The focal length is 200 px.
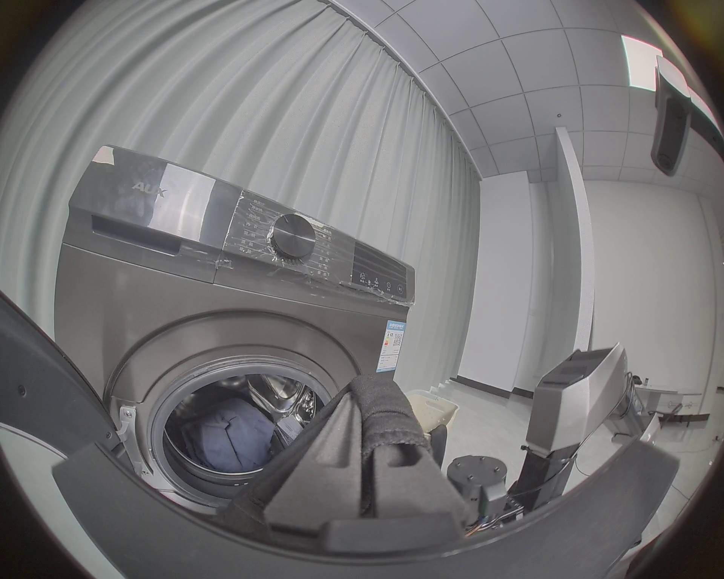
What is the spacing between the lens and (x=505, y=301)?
78.90 inches

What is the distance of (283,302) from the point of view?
0.820ft

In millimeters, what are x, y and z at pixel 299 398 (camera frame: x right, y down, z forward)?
(-212, 378, 601)

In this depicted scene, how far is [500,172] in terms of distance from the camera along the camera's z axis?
223.7 cm

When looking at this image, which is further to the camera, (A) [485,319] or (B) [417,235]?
(A) [485,319]

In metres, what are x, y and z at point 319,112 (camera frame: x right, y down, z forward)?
(-0.223, -0.917, 0.796)

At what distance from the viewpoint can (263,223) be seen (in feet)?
0.736

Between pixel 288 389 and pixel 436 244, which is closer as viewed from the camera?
pixel 288 389

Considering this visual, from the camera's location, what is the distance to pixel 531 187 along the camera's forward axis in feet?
6.513

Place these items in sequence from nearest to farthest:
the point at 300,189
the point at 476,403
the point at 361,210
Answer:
the point at 300,189, the point at 361,210, the point at 476,403

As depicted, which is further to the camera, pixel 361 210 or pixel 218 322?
pixel 361 210

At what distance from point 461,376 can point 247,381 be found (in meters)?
2.472

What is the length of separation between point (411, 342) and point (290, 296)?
4.289 ft

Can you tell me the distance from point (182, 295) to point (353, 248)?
25.2 centimetres

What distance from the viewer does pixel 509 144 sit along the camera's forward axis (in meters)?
1.704

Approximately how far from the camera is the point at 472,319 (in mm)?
2243

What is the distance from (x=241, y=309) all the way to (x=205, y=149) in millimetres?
747

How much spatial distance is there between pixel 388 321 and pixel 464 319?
2.120m

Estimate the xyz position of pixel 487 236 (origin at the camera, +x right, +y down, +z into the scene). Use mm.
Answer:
(1681, -699, 2300)

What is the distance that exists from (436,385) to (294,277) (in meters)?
2.070

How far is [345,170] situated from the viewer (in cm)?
92.7

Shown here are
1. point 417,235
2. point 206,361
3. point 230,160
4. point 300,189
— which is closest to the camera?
point 206,361

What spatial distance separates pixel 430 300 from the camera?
1546 mm
